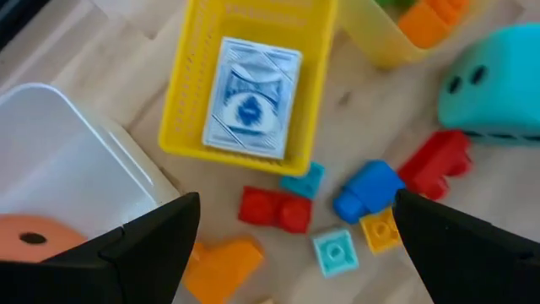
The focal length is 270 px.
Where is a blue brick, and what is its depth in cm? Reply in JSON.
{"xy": [366, 187], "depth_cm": 23.3}
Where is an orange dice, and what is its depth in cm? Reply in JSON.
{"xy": [35, 238], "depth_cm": 20.4}
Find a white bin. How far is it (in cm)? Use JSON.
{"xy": [58, 160], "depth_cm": 24.8}
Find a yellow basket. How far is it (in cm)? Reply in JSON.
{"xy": [190, 100], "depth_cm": 22.5}
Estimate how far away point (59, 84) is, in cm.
25.5
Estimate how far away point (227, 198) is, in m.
0.258
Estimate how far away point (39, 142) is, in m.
0.228
